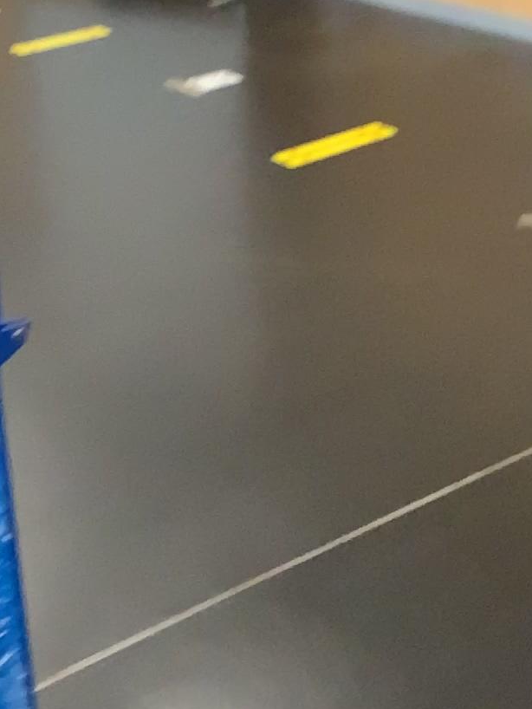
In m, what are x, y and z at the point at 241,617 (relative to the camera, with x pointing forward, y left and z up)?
(2.20, 0.04, -0.40)

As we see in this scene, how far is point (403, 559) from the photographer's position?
2.33 metres

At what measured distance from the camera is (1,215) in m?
3.63

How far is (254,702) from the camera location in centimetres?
202

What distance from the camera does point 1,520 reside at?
125 centimetres

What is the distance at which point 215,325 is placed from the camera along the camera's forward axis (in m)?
3.04

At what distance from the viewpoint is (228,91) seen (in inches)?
170

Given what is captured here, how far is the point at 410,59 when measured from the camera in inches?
177

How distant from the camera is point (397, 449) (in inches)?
102

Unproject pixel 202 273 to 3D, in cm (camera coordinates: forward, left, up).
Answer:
(327, 15, 19)

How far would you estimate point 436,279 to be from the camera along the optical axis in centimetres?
323

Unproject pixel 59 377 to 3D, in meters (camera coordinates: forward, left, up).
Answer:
(2.82, 0.42, -0.05)
